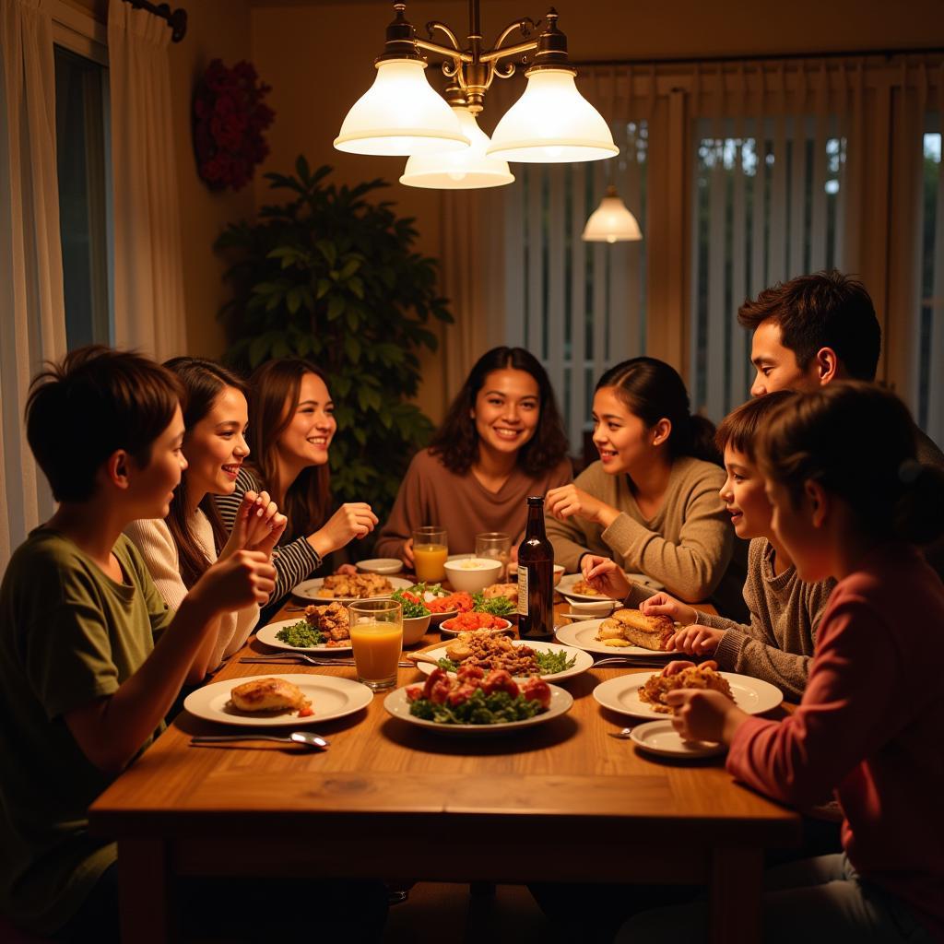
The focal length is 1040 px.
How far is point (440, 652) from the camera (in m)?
1.857
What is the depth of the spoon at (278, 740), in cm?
152.2
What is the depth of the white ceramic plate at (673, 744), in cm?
148.8
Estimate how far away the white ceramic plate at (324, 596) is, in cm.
253.3
